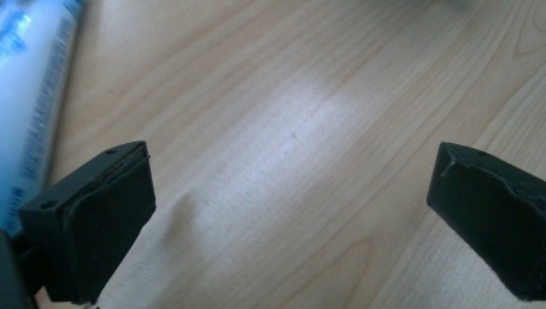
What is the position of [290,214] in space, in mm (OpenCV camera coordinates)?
(7, 25, 117)

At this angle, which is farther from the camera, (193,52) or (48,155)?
(193,52)

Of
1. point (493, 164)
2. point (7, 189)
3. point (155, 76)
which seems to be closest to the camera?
point (493, 164)

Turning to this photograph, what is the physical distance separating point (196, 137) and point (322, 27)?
9.5cm

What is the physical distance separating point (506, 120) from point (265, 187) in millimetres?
127

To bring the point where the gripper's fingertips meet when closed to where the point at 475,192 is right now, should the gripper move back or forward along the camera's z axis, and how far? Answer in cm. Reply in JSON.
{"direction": "back", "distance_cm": 4.6}

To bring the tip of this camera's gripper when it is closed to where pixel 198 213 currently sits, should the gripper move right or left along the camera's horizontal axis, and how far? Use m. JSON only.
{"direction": "left", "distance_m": 0.040}

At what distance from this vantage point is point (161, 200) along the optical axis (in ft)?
0.38

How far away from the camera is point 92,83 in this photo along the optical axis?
0.446ft

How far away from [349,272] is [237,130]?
7.7 cm

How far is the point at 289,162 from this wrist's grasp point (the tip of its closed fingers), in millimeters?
14

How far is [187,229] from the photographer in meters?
0.11

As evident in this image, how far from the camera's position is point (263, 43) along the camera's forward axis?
5.97 inches

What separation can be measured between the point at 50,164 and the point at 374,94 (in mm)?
153

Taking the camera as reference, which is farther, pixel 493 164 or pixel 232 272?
pixel 232 272

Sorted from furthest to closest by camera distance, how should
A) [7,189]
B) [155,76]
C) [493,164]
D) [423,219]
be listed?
[155,76] → [423,219] → [7,189] → [493,164]

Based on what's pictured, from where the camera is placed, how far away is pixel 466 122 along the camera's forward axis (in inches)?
5.47

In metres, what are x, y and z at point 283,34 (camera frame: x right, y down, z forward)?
(0.006, -0.067, 0.155)

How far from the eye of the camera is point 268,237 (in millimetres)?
113

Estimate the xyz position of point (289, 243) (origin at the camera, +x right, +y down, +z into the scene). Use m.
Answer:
(0.006, 0.036, 0.112)

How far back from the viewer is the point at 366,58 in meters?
0.15

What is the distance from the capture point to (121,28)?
150 millimetres

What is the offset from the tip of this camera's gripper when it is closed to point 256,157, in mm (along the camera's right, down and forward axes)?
(-17, -1, 14)

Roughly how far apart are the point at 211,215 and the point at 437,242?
0.09m

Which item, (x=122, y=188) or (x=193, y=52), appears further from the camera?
(x=193, y=52)

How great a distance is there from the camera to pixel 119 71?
0.14 metres

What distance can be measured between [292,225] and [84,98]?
0.11 meters
